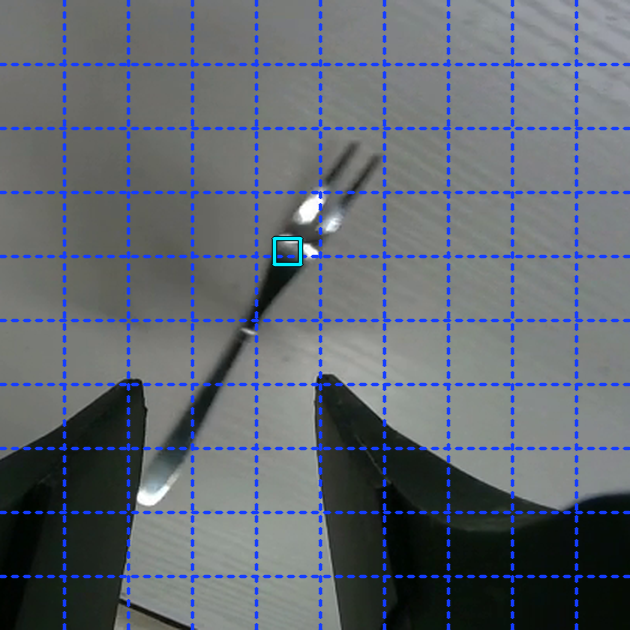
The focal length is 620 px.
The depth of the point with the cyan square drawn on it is 15.7 cm.
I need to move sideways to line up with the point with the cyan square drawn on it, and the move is 1.5 cm to the right.
